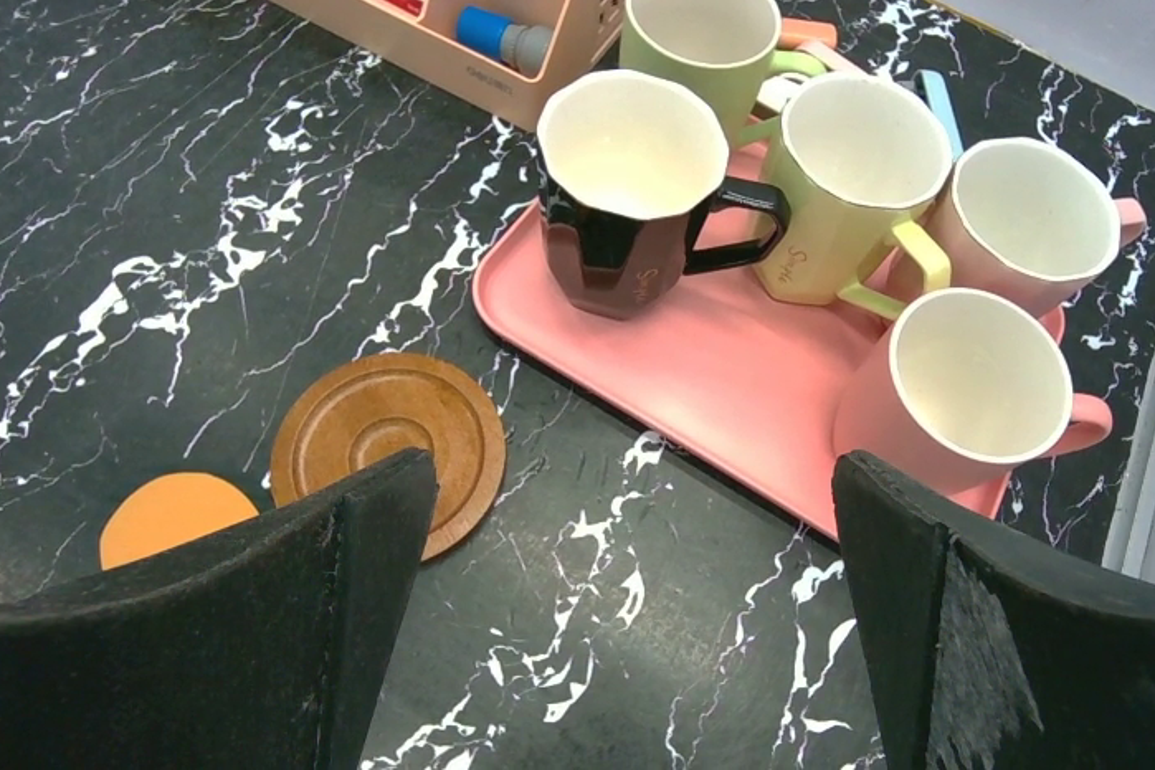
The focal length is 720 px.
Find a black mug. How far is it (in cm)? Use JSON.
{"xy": [633, 149], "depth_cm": 31.7}
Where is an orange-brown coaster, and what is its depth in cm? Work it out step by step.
Pixel: (395, 402)
Opposite edges: (291, 408), (499, 484)
Span in the image = sqrt((499 - 291)^2 + (484 - 408)^2) = 221 px
Real span ≈ 10.9 cm
Distance = focal length * real span / span in the image = 720 * 10.9 / 221 = 35.5 cm
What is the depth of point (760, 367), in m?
0.402
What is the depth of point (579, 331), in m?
0.396
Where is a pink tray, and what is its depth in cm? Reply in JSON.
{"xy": [726, 365], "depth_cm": 39.9}
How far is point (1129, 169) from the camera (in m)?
0.514
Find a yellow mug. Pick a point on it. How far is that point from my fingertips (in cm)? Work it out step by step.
Where the fingertips would meet: pixel (629, 465), depth ≈ 14.9 cm
Yellow mug: pixel (858, 162), depth ≈ 35.2 cm
Forward = object depth - fingertip depth = 35.2 - 14.9 = 20.3 cm
Right of the fingertips ≈ 10.2 cm
Down from the fingertips ≈ -12.5 cm
Total distance = sqrt(forward^2 + right^2 + down^2) = sqrt(20.3^2 + 10.2^2 + (-12.5)^2) = 25.9 cm
